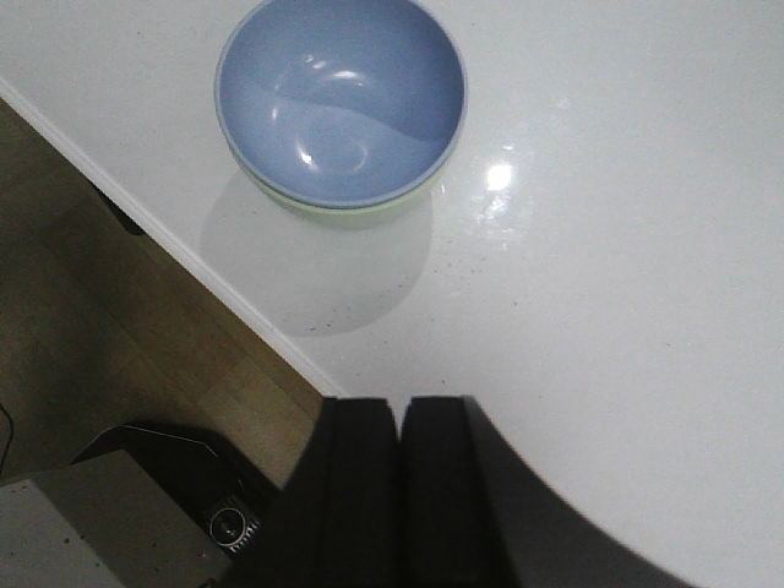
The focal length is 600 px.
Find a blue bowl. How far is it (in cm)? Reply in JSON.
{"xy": [341, 92], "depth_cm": 39.2}
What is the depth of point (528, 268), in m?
0.38
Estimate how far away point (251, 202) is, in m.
0.39
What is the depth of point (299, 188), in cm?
37.0
